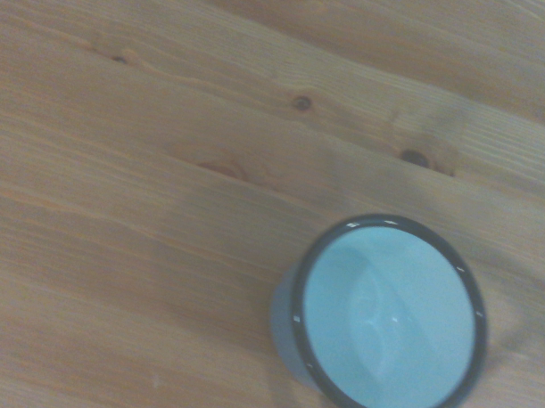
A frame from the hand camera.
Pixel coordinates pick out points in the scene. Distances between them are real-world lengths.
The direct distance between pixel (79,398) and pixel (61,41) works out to 20.2 centimetres.
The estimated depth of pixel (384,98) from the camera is 35.2 centimetres.
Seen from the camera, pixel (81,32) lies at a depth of 32.3 centimetres.
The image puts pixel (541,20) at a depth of 39.3 centimetres.
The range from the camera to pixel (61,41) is 31.9 centimetres.
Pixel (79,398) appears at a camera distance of 27.4 centimetres.
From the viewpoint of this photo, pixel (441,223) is 33.9 centimetres away.
